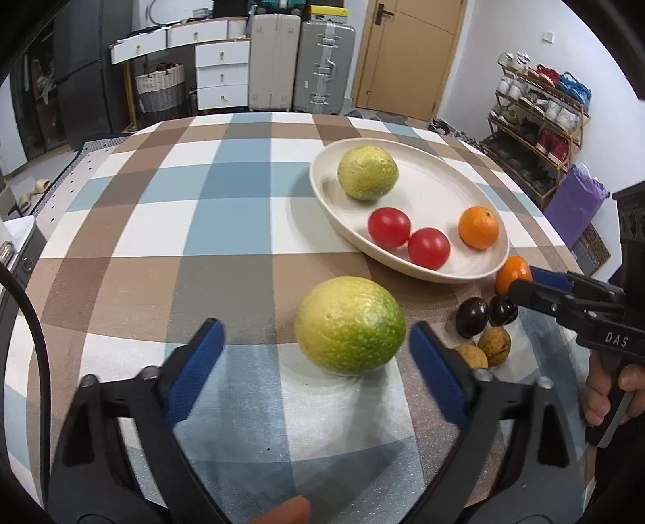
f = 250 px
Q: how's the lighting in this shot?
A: Bright and fairly even
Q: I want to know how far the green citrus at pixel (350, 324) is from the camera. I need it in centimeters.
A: 11 centimetres
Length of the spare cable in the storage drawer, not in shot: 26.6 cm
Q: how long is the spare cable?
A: 26.6 cm
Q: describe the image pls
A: A wide-angle view over a checkered tabletop with green citrus, small red, orange and dark round items and a white plate, with gripper jaws in the foreground and suitcases and shoes in the background.
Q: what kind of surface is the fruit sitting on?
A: A table with a checkered cloth
